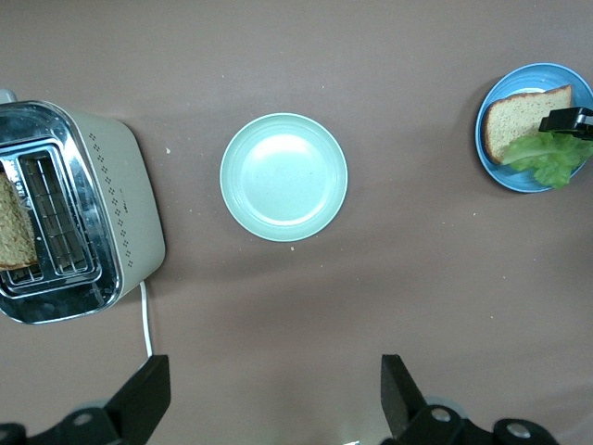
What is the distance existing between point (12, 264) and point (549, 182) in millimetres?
746

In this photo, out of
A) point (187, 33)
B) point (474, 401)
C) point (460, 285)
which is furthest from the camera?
point (474, 401)

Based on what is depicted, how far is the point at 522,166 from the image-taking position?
0.569m

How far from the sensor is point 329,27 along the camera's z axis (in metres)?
0.546

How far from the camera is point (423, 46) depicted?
557mm

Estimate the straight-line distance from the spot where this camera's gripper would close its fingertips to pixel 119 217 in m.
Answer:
0.353

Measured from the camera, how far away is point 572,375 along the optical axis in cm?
66.6

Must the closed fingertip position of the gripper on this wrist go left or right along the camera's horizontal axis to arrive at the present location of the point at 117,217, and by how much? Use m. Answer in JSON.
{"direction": "left", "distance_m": 0.210}

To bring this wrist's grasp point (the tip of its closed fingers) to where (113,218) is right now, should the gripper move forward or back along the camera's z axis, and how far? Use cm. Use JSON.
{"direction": "forward", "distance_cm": 25.9}

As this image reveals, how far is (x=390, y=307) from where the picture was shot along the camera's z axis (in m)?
0.629

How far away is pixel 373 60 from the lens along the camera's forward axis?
1.830 ft

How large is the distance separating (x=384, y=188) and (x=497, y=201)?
0.640 ft

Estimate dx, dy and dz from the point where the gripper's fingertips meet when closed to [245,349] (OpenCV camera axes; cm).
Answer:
(-8.5, 15.5, 46.7)

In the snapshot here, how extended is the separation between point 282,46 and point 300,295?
40.1 centimetres

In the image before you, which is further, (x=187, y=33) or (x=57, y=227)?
(x=187, y=33)

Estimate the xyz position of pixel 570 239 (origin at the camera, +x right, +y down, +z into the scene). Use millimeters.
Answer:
(473, 23, 621)

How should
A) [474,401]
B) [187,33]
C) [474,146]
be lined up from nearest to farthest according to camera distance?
1. [187,33]
2. [474,146]
3. [474,401]

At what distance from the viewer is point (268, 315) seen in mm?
622

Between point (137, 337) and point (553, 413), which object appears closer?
point (137, 337)

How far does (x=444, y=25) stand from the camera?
0.553m

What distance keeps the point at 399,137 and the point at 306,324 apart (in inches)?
13.84

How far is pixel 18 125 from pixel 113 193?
0.114 m

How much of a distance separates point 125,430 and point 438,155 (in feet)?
1.910

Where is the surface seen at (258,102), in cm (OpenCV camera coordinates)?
(-6.5, -19.4, 56.1)

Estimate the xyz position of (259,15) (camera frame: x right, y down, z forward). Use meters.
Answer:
(-0.060, -0.319, 0.539)

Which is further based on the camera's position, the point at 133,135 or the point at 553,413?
the point at 553,413

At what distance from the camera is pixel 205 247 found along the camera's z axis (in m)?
0.597
